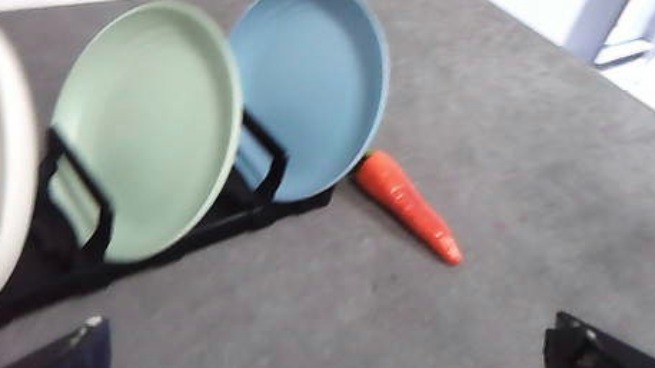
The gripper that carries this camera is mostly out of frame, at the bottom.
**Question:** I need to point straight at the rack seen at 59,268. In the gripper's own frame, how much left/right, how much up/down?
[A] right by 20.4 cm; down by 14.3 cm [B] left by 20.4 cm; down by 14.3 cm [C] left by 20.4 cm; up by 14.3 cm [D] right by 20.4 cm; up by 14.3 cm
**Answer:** [B]

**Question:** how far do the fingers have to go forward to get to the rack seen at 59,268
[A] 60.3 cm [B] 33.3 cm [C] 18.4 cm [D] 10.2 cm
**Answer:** [B]

